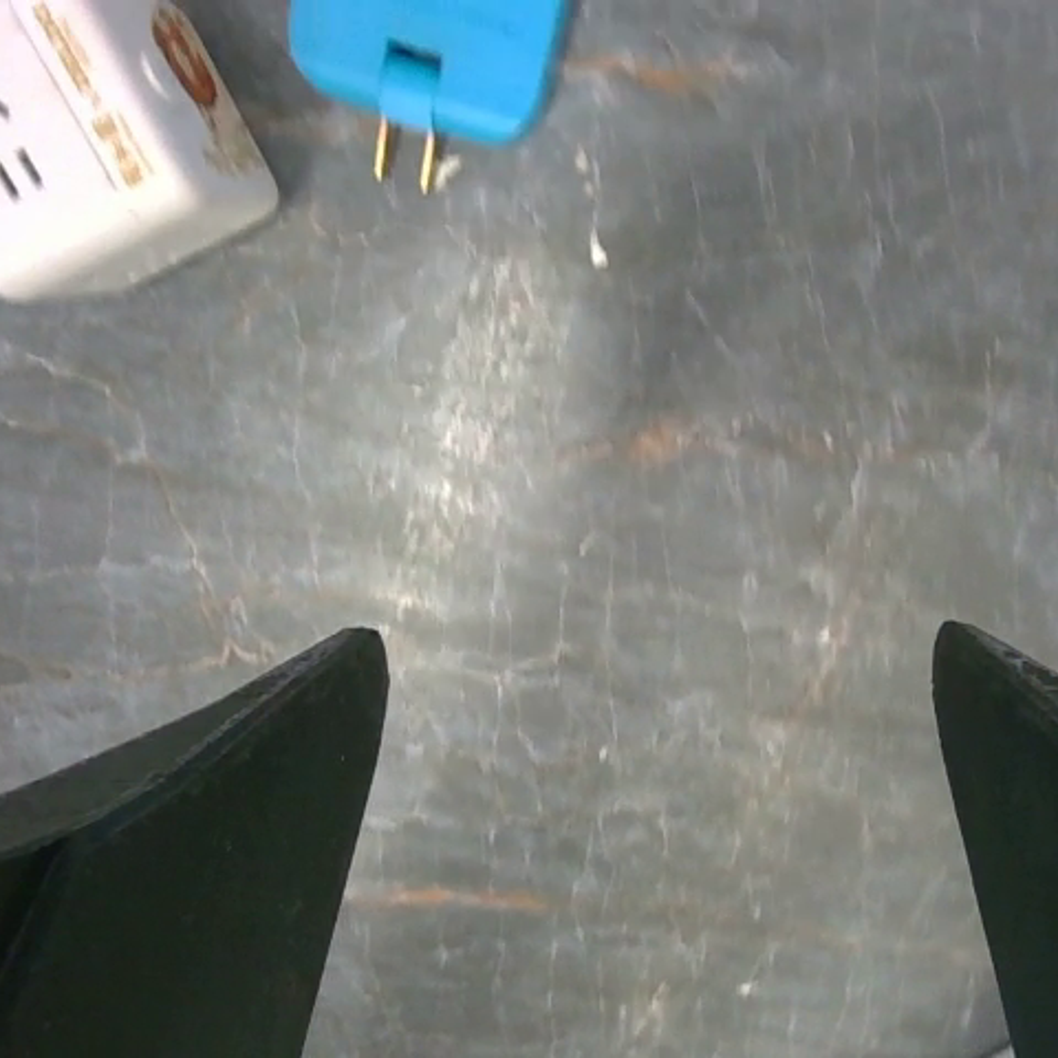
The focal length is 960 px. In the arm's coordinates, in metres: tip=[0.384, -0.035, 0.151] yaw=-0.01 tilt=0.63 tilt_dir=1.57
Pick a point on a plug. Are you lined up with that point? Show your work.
Plug: pixel (51, 109)
Spot straight below the gripper: (664, 477)
Gap right in the picture ≈ -0.130 m
Gap up in the picture ≈ 0.094 m
Picture right, in the arm's axes = (cos(yaw), sin(yaw)) = (cos(-0.01), sin(-0.01)) = (1.000, -0.010)
Picture up, in the arm's axes = (-sin(yaw), cos(yaw)) = (0.010, 1.000)
Move = gap right × picture right + gap up × picture up = -0.130 × (1.000, -0.010) + 0.094 × (0.010, 1.000) = (-0.129, 0.095) m
Target = tip + move = (0.384, -0.035) + (-0.129, 0.095) = (0.255, 0.060) m
Distance to move = √((-0.129)² + 0.095²) = 0.160 m
Lined up (within 0.02 m)? 0.160 ≥ 0.02, so no
